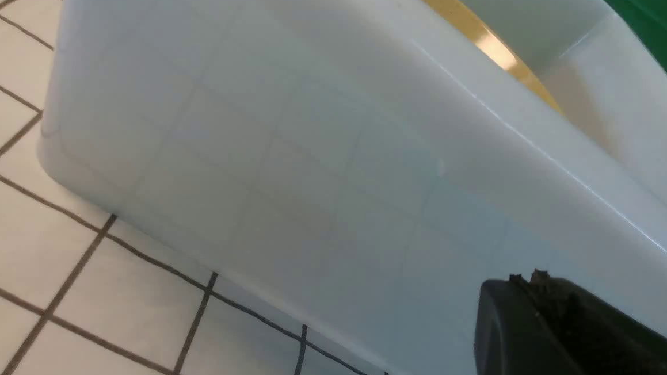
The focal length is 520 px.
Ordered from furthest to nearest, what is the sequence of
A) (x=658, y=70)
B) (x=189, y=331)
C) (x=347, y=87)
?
(x=658, y=70) → (x=189, y=331) → (x=347, y=87)

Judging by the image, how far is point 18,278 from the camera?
17.9 cm

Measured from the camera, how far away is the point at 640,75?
475mm

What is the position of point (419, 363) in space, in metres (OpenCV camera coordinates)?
(0.038, 0.078, 0.232)

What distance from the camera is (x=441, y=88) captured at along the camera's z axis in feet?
0.470

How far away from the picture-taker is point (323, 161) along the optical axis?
171mm

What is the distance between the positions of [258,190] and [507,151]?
0.087 meters

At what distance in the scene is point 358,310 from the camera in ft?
0.715

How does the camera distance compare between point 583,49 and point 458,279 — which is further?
point 583,49

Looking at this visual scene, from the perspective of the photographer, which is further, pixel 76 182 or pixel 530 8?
pixel 530 8

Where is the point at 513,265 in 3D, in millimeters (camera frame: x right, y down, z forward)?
(62, 27, 180)

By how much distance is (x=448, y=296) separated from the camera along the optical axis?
0.199m

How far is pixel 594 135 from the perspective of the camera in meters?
0.469

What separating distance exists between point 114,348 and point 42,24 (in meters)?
0.169

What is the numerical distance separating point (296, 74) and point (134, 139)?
0.232 ft

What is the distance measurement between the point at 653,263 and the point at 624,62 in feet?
1.353

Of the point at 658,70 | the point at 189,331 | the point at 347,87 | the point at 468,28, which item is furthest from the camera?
the point at 658,70

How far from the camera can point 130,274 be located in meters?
0.205

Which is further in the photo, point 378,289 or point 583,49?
point 583,49

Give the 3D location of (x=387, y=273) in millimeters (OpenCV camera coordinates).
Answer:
(21, 33, 199)

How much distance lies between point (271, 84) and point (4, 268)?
113 mm

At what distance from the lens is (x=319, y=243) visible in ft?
0.647

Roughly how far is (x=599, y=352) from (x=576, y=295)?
0.063 ft
